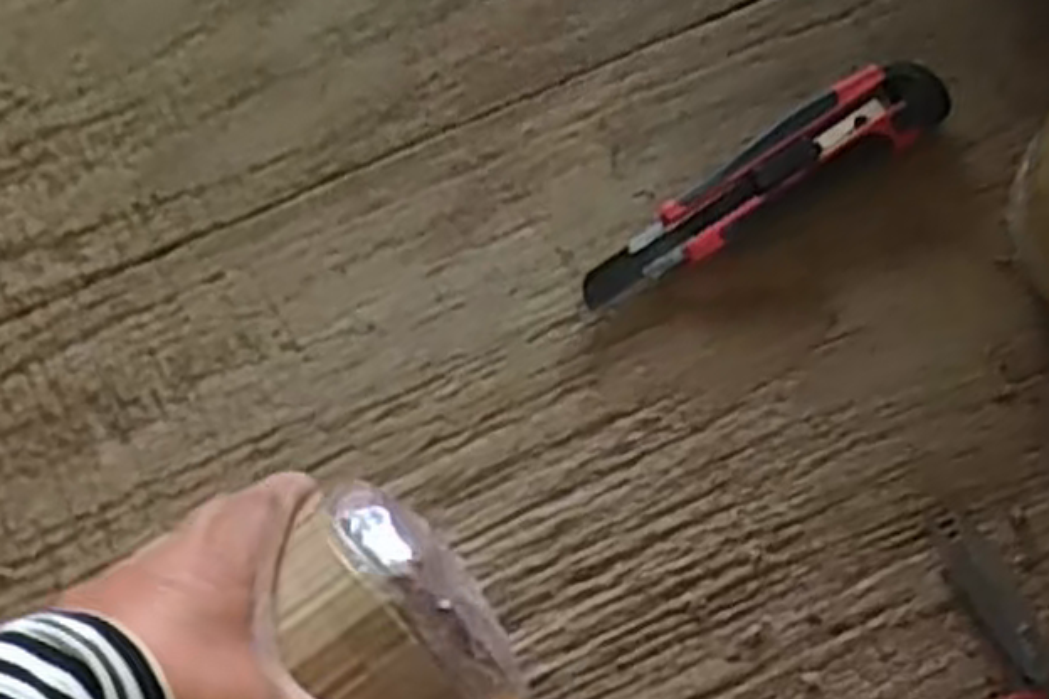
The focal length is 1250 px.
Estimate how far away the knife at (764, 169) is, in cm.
56.7
